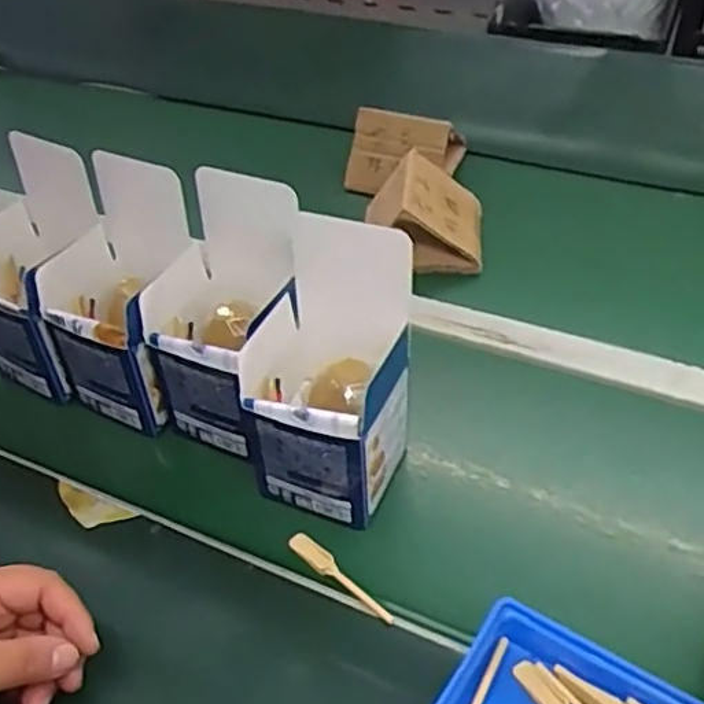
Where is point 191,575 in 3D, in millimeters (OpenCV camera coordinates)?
(-104, 145, 502)

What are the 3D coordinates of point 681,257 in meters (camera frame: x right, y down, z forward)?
(0.357, -0.103, 0.858)

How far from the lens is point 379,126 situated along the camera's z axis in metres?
0.807

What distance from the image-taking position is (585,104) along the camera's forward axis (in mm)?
1084

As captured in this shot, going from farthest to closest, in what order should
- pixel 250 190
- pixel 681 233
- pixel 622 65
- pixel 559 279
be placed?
pixel 622 65 → pixel 559 279 → pixel 681 233 → pixel 250 190

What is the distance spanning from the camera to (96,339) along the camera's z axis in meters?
0.543

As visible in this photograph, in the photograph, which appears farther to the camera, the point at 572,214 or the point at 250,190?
the point at 572,214

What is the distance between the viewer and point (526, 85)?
42.72 inches

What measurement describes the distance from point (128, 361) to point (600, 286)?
591 mm

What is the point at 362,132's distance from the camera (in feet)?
2.719

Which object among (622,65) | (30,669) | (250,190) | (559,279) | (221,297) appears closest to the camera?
(30,669)

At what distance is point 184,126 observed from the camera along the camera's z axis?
99.2cm

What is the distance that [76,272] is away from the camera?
59.4 cm

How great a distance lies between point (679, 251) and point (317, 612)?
0.603 metres

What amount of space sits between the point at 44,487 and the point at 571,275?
634 mm

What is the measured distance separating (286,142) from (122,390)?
1.424 ft

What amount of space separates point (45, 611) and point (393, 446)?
23.8 cm

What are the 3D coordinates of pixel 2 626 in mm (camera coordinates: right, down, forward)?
(-195, 153, 425)

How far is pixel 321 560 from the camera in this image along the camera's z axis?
501mm

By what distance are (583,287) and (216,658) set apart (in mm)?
642

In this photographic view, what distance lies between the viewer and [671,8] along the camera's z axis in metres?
2.509

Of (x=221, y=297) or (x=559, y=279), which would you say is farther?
(x=559, y=279)

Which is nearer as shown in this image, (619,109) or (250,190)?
(250,190)
